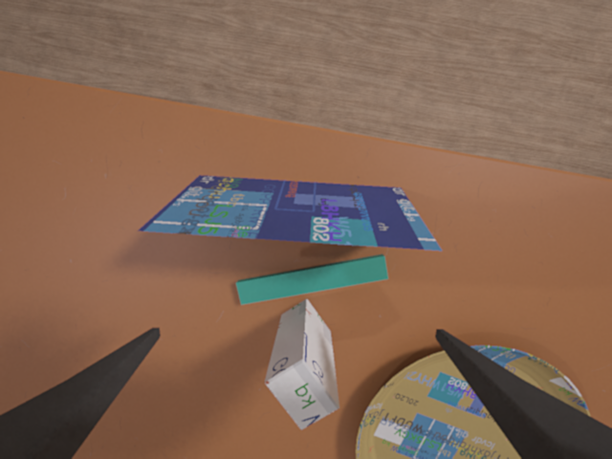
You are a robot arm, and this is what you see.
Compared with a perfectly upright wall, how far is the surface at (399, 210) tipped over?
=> 24°
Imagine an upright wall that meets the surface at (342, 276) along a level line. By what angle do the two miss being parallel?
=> 90°
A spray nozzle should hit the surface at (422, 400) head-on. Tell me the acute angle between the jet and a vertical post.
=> 0°
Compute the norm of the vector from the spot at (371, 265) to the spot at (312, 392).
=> 7.8 centimeters
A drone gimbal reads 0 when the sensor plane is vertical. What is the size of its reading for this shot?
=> 81°
